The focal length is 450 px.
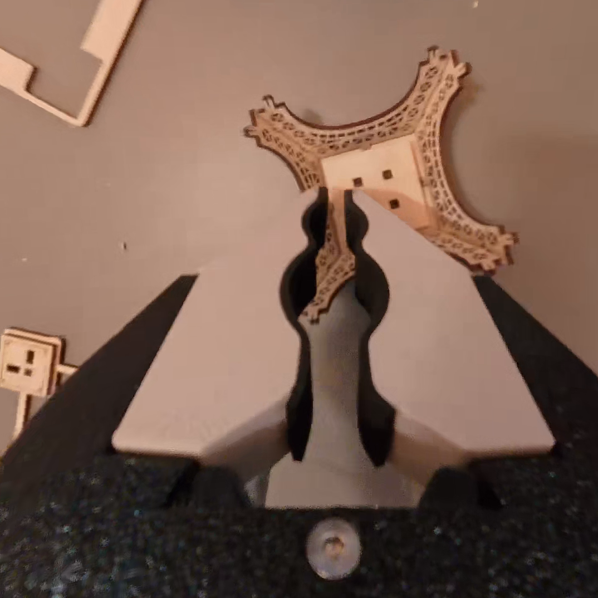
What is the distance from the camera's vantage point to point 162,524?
0.189ft

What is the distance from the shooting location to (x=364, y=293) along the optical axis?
0.355ft

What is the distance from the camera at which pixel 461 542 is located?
0.053 meters

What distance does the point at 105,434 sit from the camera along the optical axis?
0.072 m

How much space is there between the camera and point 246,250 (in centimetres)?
10.6

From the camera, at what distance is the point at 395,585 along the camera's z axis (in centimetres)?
5.1

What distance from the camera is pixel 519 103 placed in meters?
0.151

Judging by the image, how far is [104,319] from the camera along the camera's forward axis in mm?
199
